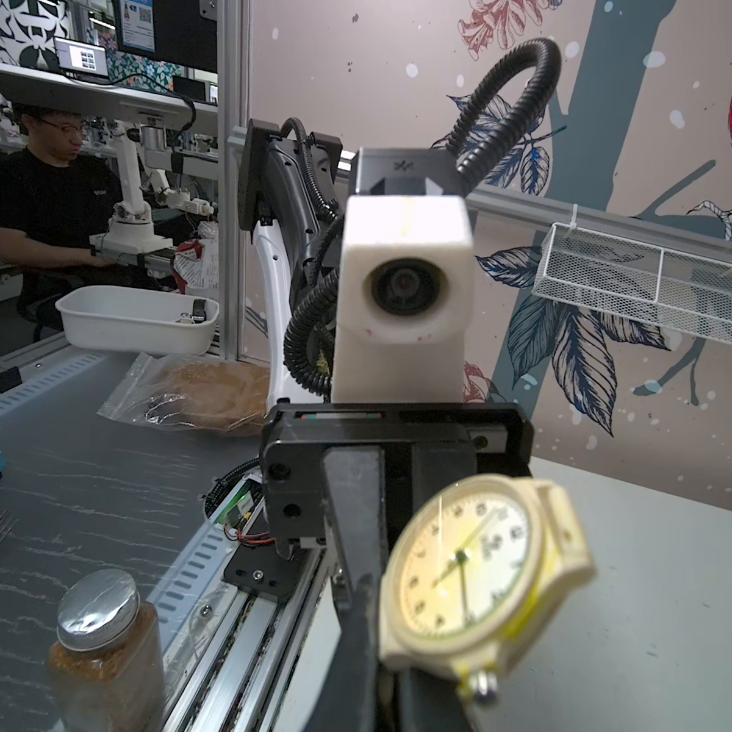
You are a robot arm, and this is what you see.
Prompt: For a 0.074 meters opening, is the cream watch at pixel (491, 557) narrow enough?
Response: Yes.

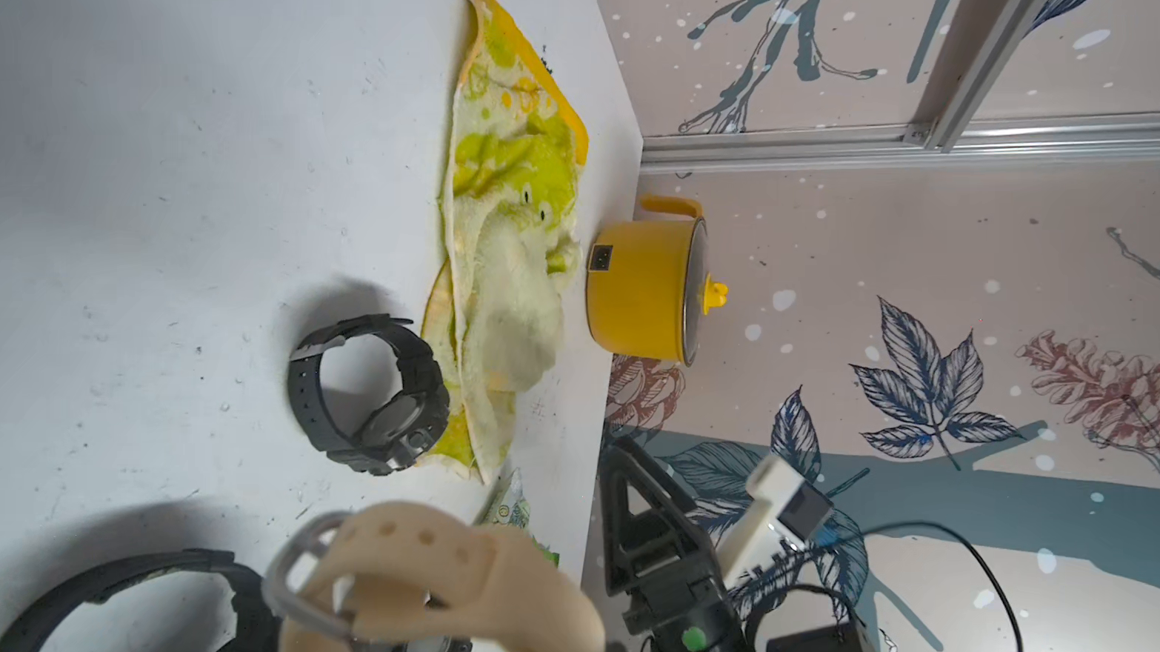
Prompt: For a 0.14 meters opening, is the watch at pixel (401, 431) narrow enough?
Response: Yes.

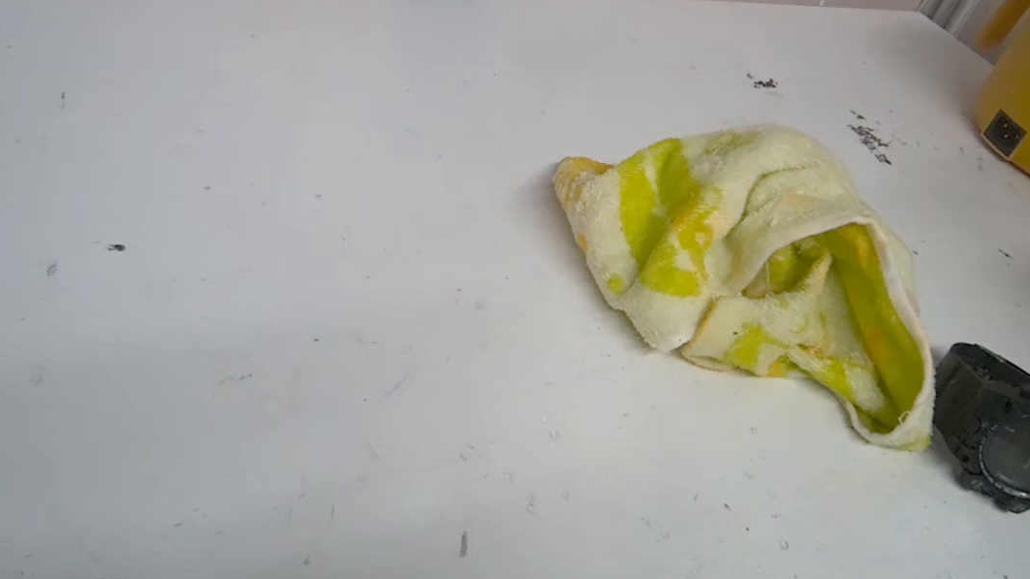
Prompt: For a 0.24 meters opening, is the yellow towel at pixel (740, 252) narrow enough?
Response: Yes.

